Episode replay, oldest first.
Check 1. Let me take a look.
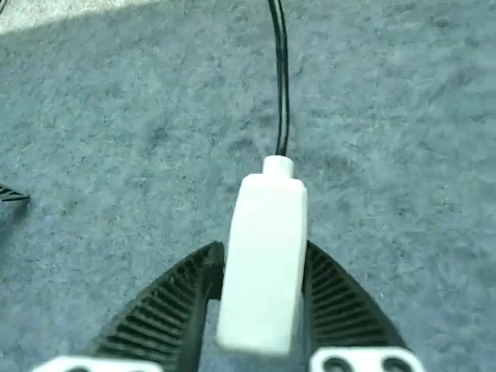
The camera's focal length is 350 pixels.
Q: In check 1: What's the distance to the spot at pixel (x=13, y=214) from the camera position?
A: 23.4 cm
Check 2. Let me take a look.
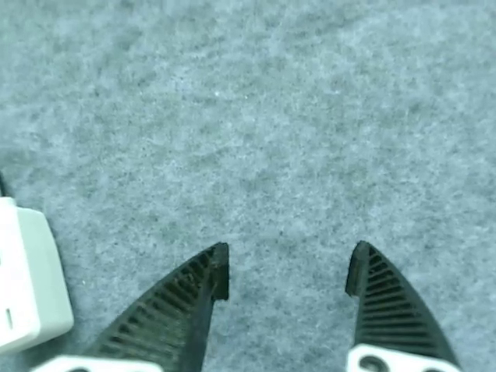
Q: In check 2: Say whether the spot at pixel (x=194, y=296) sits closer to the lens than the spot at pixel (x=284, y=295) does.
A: yes
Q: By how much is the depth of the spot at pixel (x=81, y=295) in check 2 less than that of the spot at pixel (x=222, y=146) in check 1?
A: 4.9 cm
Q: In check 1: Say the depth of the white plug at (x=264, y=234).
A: 11.1 cm
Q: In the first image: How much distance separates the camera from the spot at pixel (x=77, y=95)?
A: 24.4 cm
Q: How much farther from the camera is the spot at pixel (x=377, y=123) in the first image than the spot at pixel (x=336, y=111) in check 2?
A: 2.3 cm
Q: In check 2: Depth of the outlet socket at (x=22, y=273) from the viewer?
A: 12.2 cm
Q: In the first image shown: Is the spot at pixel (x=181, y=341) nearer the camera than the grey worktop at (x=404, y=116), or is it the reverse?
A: the spot at pixel (x=181, y=341)
